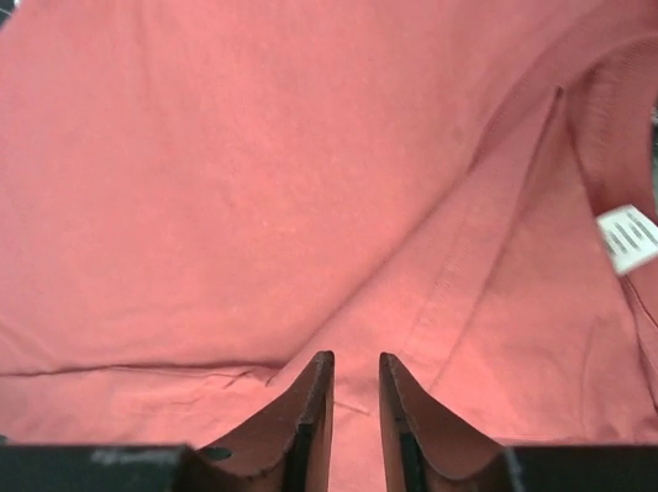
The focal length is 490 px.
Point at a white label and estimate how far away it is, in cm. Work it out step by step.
Location: (636, 241)
Edges: (619, 209), (646, 261)
Size in the image = sqrt((646 - 619)^2 + (261 - 209)^2) = 59 px
Physical size: about 2.5 cm
Distance from the camera = focal length * physical size / size in the image = 490 * 2.5 / 59 = 20.8 cm
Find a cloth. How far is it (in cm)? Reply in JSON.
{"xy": [220, 191], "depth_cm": 29.3}
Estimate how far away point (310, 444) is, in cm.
8.2
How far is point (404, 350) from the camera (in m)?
0.269
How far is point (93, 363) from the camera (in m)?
0.417
